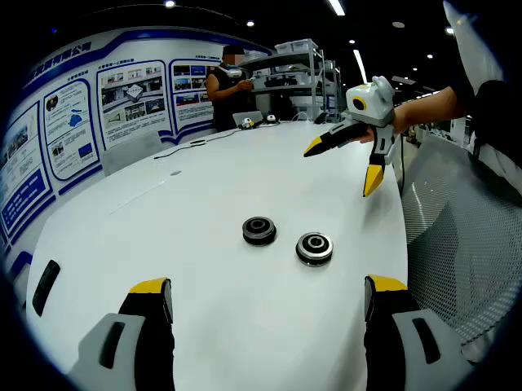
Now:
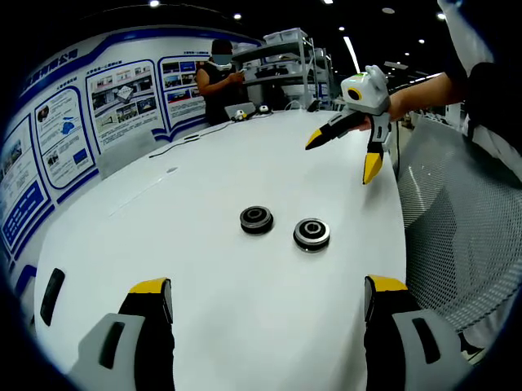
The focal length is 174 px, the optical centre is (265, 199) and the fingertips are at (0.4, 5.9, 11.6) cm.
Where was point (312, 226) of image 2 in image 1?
[315, 240]
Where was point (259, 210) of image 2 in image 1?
[263, 221]
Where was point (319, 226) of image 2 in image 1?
[322, 241]
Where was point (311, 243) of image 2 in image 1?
[314, 258]
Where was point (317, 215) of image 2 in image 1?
[320, 229]
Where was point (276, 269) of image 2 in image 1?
[278, 281]
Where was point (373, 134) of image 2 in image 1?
[375, 146]
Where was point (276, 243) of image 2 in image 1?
[279, 255]
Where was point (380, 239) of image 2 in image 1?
[381, 253]
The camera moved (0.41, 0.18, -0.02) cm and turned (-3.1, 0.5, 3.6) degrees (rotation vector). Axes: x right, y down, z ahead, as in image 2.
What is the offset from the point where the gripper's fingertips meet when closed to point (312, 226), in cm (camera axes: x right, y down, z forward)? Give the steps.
Same point in image 1: (315, 240)
Lens distortion: small
Corrected for the turn = (315, 240) rotated by (3.1, -0.5, -3.6) degrees = (315, 227)
Parallax in x = 315 − 312 = 3 px, too small to triangulate
Depth ≈ 19.7 cm
Right of the camera ≈ 5.5 cm
Down from the camera ≈ 3.1 cm
Offset = (right, down, depth) − fingertips = (5.5, 3.1, 19.7) − (0.4, 5.9, 11.6) = (5.1, -2.8, 8.1) cm
Would the fingertips close on that exact spot? no
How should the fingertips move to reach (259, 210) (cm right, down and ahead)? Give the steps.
Same point in image 1: (263, 221)
Lens distortion: small
Corrected for the turn = (263, 221) rotated by (3.1, -0.5, -3.6) degrees = (263, 212)
Parallax in x = 263 − 259 = 4 px, too small to triangulate
Depth ≈ 23.2 cm
Right of the camera = (x − centre x) × depth / focal length = (259 − 265) × 23.2 / 174 = -0.8 cm
Down from the camera = (y − centre y) × depth / focal length = (210 − 199) × 23.2 / 174 = 1.5 cm
Offset = (right, down, depth) − fingertips = (-0.8, 1.5, 23.2) − (0.4, 5.9, 11.6) = (-1.2, -4.4, 11.6) cm
Would the fingertips close on that exact spot? no
